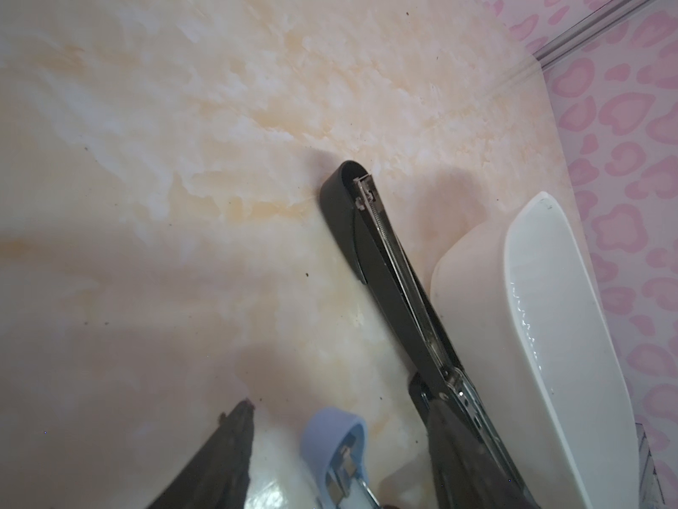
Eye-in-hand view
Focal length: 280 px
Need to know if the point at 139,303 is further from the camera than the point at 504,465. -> No.
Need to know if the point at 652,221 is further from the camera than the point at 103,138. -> Yes.
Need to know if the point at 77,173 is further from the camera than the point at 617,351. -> No.
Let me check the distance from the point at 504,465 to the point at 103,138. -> 27.9 centimeters.
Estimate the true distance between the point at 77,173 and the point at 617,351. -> 83.6 centimeters.
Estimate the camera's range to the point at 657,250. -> 52.7 centimeters.
